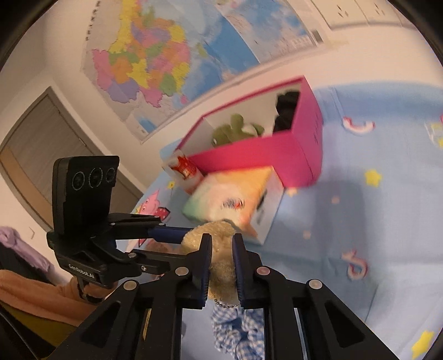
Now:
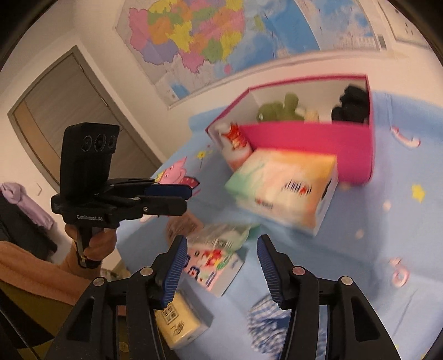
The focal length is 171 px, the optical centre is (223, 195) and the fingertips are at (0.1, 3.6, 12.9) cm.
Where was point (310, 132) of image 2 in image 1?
[248, 149]
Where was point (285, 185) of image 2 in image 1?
[223, 203]
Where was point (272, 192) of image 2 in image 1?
[214, 212]
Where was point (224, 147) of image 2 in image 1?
[178, 178]
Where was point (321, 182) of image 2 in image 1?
[255, 195]
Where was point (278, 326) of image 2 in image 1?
[233, 327]
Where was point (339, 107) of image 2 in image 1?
[278, 116]
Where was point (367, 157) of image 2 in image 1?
[300, 160]
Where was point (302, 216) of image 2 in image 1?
[240, 228]
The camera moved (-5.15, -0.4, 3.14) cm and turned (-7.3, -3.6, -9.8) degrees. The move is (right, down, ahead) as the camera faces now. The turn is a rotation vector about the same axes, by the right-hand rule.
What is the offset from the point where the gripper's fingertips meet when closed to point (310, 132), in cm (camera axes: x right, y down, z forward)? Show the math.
In image 1: (248, 149)
Lens distortion: too large to triangulate
Depth ≈ 16.8 cm
Right of the camera ≈ 10.0 cm
Down from the camera ≈ -7.2 cm
From the fingertips = (right, down, depth) - fingertips = (10.0, -7.2, 16.8) - (0.1, 3.6, 12.9) = (9.9, -10.8, 3.9) cm
Between the fingers? no
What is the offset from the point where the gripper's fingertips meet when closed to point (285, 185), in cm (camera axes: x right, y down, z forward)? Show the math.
In image 1: (223, 203)
Lens distortion: small
Without the rotation = (223, 203) rotated by (7.3, 3.6, 9.8) degrees = (234, 182)
Shift in x = 234 - 285 = -51 px
Pixels from centre = 234 - 223 = 11 px
Depth = (focal length · move right - pixels from centre · move ahead) / shift = (171 · (-5.15) - 11 · 3.14) / (-51) = (-880.65 - 34.54) / (-51) = -915.19 / (-51) = 17.9 cm
Right of the camera ≈ 6.9 cm
Down from the camera ≈ -1.1 cm
From the fingertips = (right, down, depth) - fingertips = (6.9, -1.1, 17.9) - (0.1, 3.6, 12.9) = (6.8, -4.7, 5.0) cm
Between the fingers? no
